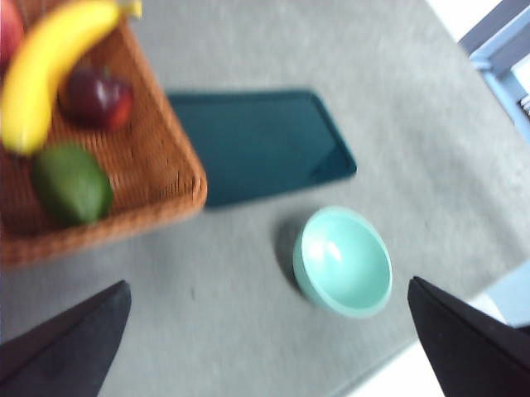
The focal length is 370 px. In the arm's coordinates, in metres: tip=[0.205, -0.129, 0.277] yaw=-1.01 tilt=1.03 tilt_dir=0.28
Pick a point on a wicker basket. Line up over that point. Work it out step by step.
Wicker basket: at (158, 158)
Where the gripper would land: (142, 394)
Error right in the picture ≈ -0.031 m, ignoring height (the point only appears right of the landing spot because of the viewpoint)
Error up in the picture ≈ 0.204 m
Picture right, in the arm's axes = (cos(yaw), sin(yaw)) = (cos(-1.01), sin(-1.01)) = (0.532, -0.847)
Picture up, in the arm's axes = (-sin(yaw), cos(yaw)) = (0.847, 0.532)
Move = error right × picture right + error up × picture up = -0.031 × (0.532, -0.847) + 0.204 × (0.847, 0.532) = (0.156, 0.135) m
New position = tip + move = (0.205, -0.129) + (0.156, 0.135) = (0.361, 0.006) m
Distance to move = √(0.156² + 0.135²) = 0.206 m
Lined up before moving (within 0.02 m)? 0.206 ≥ 0.02, so no
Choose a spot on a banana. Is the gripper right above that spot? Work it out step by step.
Banana: at (50, 69)
Where the gripper would land: (142, 394)
Error right in the picture ≈ -0.143 m
Error up in the picture ≈ 0.253 m
Picture right, in the arm's axes = (cos(yaw), sin(yaw)) = (cos(-1.01), sin(-1.01)) = (0.532, -0.847)
Picture up, in the arm's axes = (-sin(yaw), cos(yaw)) = (0.847, 0.532)
Move = error right × picture right + error up × picture up = -0.143 × (0.532, -0.847) + 0.253 × (0.847, 0.532) = (0.138, 0.256) m
New position = tip + move = (0.205, -0.129) + (0.138, 0.256) = (0.343, 0.127) m
Distance to move = √(0.138² + 0.256²) = 0.291 m
Lined up (within 0.02 m)? 0.291 ≥ 0.02, so no
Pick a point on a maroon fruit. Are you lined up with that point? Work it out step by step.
Maroon fruit: at (98, 98)
Where the gripper would land: (142, 394)
Error right in the picture ≈ -0.095 m
Error up in the picture ≈ 0.225 m
Picture right, in the arm's axes = (cos(yaw), sin(yaw)) = (cos(-1.01), sin(-1.01)) = (0.532, -0.847)
Picture up, in the arm's axes = (-sin(yaw), cos(yaw)) = (0.847, 0.532)
Move = error right × picture right + error up × picture up = -0.095 × (0.532, -0.847) + 0.225 × (0.847, 0.532) = (0.140, 0.200) m
New position = tip + move = (0.205, -0.129) + (0.140, 0.200) = (0.345, 0.071) m
Distance to move = √(0.140² + 0.200²) = 0.244 m
Lined up (within 0.02 m)? 0.244 ≥ 0.02, so no
